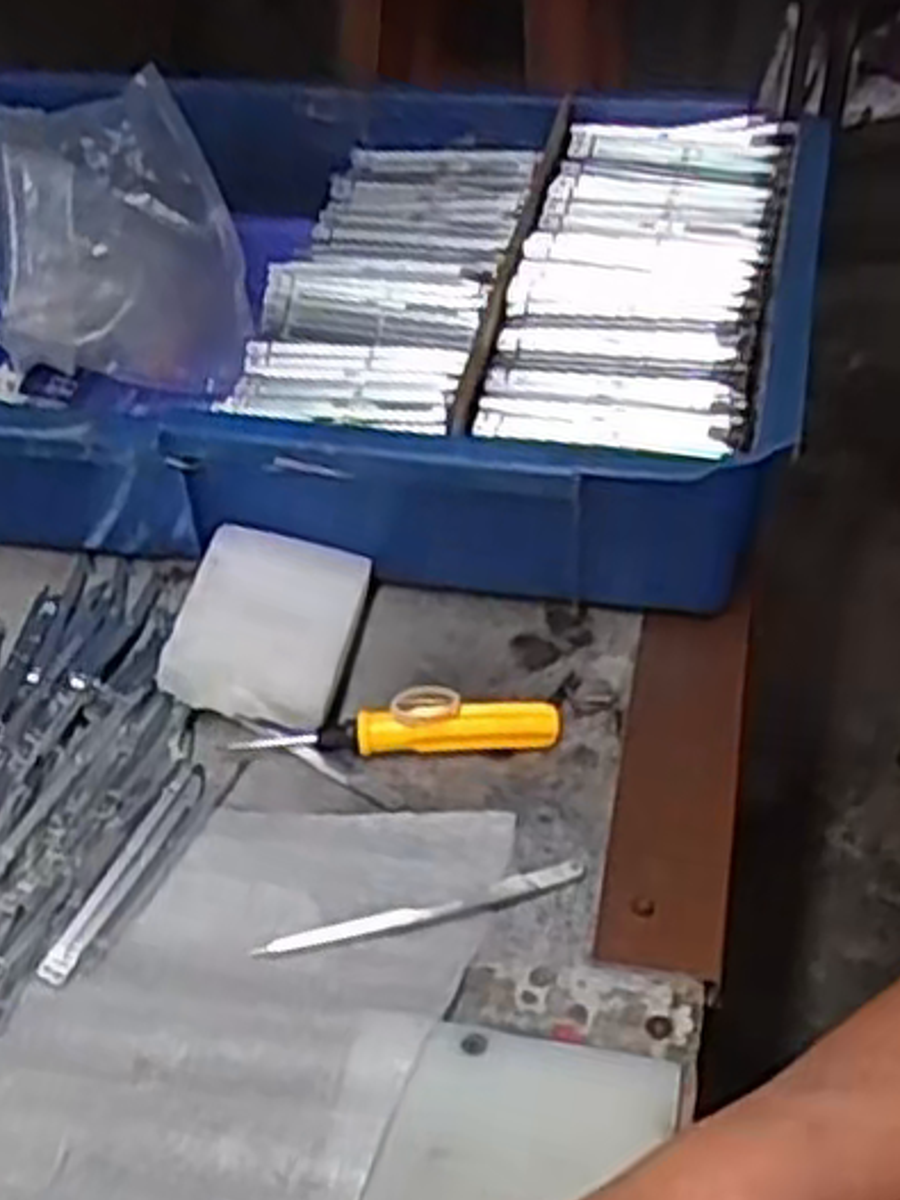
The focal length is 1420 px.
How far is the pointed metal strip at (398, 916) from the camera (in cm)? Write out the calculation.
Edge pixels: (253, 956), (587, 868)
Actual size across the line of sight ≈ 11.0 cm
Size in the image = sqrt((587 - 253)^2 + (956 - 868)^2) = 345 px
Distance = focal length * actual size / size in the image = 1420 * 11.0 / 345 = 45.3 cm
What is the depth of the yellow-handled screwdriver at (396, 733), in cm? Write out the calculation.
Edge pixels: (234, 743), (564, 733)
Actual size across the line of sight ≈ 11.6 cm
Size in the image = sqrt((564 - 234)^2 + (743 - 733)^2) = 330 px
Distance = focal length * actual size / size in the image = 1420 * 11.6 / 330 = 49.9 cm
